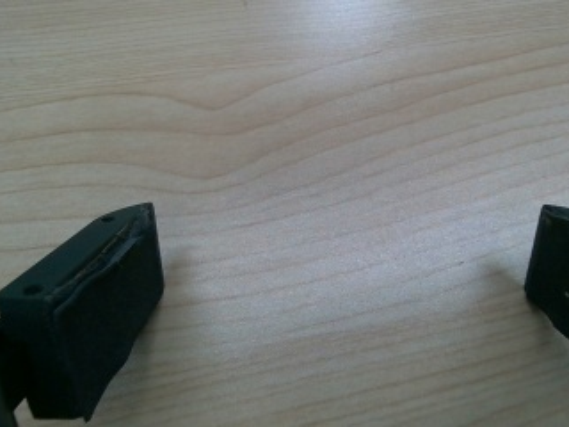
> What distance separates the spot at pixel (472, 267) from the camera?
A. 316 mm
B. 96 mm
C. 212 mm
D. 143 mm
B.
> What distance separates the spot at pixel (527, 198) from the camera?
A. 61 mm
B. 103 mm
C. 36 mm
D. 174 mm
B.
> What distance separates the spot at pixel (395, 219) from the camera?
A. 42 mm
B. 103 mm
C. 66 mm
B.
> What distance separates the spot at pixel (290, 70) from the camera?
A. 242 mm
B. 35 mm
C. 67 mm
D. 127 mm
D.
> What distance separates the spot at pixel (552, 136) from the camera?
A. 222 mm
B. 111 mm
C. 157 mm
B.
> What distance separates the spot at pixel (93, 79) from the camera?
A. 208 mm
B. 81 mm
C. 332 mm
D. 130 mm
D.
